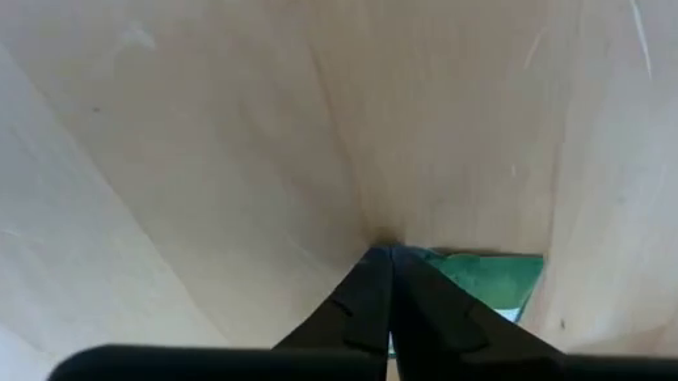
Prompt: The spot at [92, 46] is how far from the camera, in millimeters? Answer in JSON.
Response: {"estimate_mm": 64}

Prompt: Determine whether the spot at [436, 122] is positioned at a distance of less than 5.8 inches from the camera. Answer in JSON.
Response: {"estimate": true}

